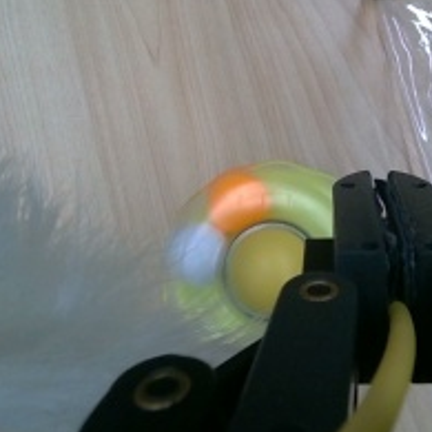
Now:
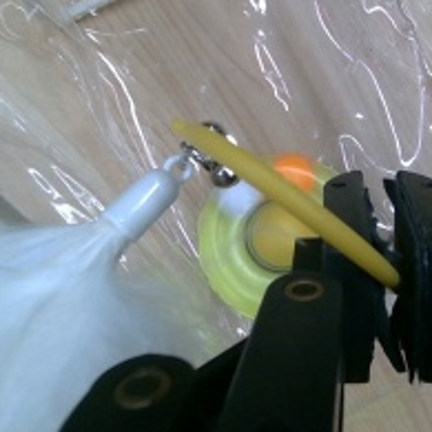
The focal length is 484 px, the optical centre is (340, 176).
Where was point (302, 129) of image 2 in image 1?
out of view
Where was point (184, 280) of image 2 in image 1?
out of view
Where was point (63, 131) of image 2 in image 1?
[359, 81]
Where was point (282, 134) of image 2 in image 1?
out of view
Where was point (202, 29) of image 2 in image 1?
out of view
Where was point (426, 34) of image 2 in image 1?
out of view
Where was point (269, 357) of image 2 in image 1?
on the gripper
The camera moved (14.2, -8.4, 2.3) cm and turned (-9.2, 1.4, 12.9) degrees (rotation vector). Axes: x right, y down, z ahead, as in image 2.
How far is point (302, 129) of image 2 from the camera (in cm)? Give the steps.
Same point in image 1: out of view, so can't triangulate
Depth ≈ 29.7 cm
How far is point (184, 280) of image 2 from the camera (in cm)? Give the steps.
Same point in image 1: out of view, so can't triangulate
Depth ≈ 27.9 cm
